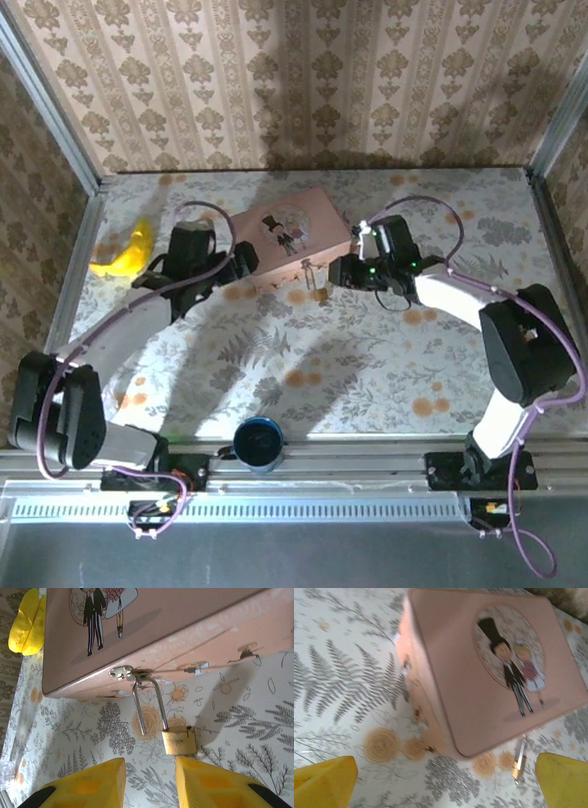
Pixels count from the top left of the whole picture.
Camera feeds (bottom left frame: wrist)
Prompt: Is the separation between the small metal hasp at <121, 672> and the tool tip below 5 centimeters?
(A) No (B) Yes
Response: A

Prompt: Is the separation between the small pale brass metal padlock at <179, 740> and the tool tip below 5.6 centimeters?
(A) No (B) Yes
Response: A

